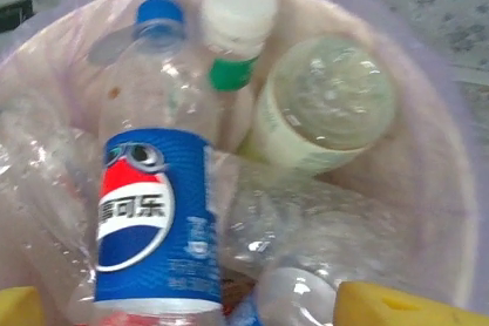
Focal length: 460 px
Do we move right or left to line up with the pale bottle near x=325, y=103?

right

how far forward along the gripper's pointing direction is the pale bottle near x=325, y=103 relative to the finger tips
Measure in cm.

14.4 cm

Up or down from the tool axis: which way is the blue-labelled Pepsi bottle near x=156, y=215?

down

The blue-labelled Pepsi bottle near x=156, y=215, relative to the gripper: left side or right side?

left

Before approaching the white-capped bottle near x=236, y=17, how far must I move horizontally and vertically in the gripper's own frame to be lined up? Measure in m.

right 0.027 m, up 0.024 m

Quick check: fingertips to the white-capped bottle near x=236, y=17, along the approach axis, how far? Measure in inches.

7.0 in

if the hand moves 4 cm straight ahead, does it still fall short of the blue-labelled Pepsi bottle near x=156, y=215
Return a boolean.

true

